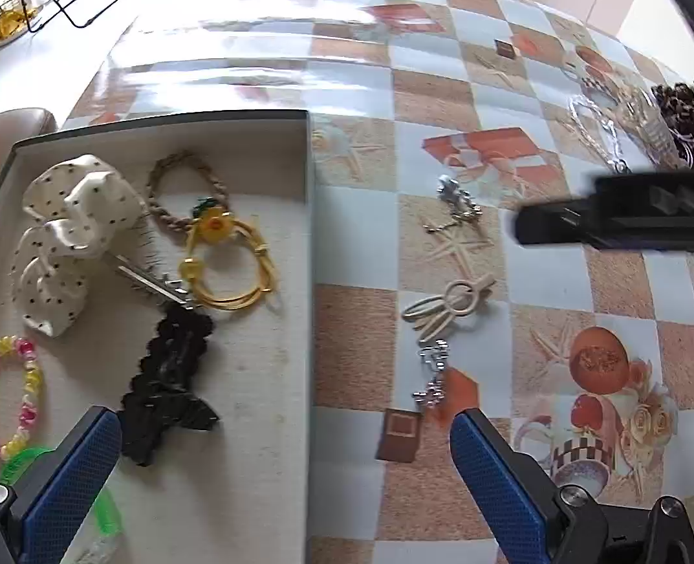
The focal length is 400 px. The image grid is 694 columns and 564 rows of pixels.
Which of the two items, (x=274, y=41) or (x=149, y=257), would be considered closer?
(x=149, y=257)

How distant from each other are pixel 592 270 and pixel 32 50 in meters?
2.082

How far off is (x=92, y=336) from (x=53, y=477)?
13.7 centimetres

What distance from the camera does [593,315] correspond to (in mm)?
217

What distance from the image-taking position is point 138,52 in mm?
282

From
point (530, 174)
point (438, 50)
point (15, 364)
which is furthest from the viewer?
point (438, 50)

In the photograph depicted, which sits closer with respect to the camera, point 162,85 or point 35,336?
point 35,336

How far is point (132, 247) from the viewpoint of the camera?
0.202 metres

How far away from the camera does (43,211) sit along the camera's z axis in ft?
0.560

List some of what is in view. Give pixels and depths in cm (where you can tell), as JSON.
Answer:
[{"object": "braided band", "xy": [184, 191]}, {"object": "table", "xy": [443, 553], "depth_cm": 15.9}, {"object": "yellow hair tie", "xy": [229, 268]}, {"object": "cream clip", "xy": [449, 304], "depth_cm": 20.6}, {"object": "small chain", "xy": [433, 381]}, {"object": "black clip", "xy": [168, 378], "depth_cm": 16.6}]

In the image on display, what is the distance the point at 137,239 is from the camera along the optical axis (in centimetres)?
20.4

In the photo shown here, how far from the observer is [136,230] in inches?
8.09

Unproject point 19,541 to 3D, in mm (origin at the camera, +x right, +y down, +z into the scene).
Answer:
(-62, 52, 45)

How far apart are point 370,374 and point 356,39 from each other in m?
0.276

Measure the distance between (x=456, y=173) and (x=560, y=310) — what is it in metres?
0.108

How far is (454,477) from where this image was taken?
17.5 cm

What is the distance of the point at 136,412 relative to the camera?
16.0cm

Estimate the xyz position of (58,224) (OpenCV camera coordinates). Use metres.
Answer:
(-0.136, -0.029, 0.152)
